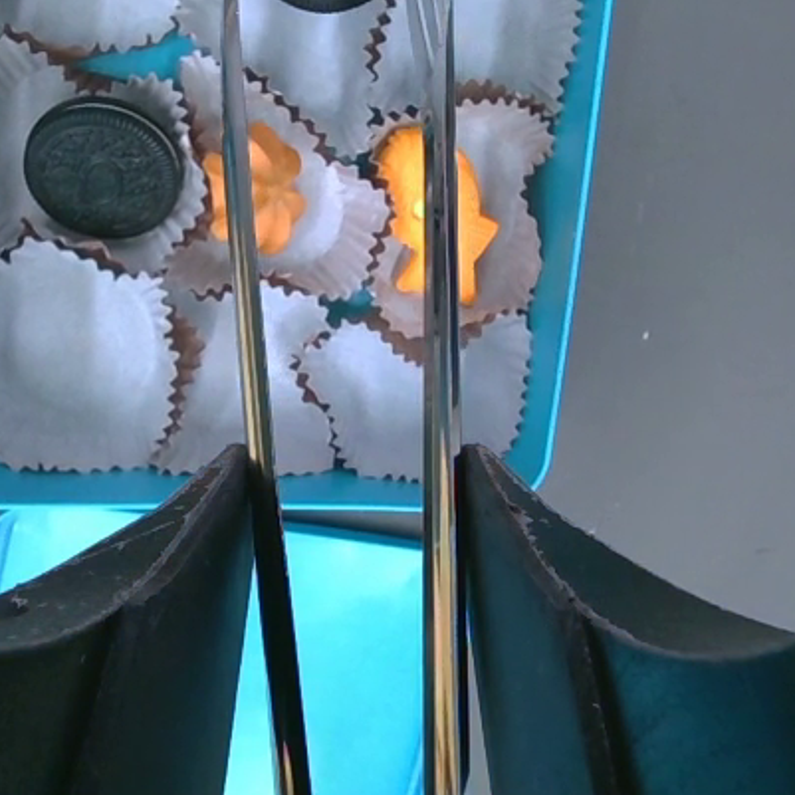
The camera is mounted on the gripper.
If the wrist camera were remounted upside down, on which side of the gripper would the black cookie located at (x=98, y=161) show up in its photos, left or right?
right
Suppose the black cookie located at (x=98, y=161) gets bumped rightward in the photo. Does that move it toward the centre?
yes
